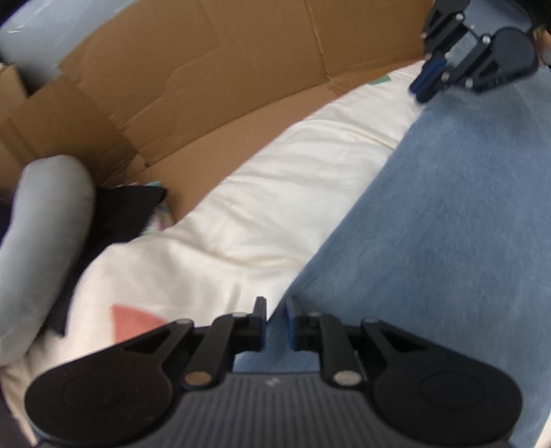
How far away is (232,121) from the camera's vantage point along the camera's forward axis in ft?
1.076

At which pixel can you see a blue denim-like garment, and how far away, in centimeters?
(430, 224), 16.5 centimeters

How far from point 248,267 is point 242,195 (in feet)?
0.237

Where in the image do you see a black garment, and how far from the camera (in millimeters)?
[124,210], 256 millimeters

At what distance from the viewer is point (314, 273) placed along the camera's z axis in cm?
16.0

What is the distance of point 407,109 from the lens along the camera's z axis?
22.3cm

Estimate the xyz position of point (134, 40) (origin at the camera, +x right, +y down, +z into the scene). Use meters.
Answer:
(-0.161, -0.229, 0.194)

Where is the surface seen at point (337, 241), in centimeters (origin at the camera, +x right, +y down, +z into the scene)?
(4.4, 0.3, 16.7)

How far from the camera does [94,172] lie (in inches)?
11.73

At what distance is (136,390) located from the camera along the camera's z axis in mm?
49

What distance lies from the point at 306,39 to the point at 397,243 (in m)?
0.312

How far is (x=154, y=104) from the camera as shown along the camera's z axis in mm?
275

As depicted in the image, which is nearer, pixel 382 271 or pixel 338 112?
pixel 382 271

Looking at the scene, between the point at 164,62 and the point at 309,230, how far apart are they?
0.268 meters

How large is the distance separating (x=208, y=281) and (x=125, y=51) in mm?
280

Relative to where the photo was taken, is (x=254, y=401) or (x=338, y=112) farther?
(x=338, y=112)

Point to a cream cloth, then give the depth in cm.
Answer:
[275,192], 22.1 cm

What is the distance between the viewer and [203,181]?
29.2 centimetres

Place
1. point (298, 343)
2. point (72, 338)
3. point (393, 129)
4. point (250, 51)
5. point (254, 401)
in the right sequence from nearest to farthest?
point (254, 401), point (298, 343), point (72, 338), point (393, 129), point (250, 51)

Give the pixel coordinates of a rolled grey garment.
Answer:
(45,234)

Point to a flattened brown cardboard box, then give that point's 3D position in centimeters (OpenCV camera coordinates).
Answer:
(206, 69), at (-8.6, -21.9, 27.0)

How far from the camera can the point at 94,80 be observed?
20.3 centimetres
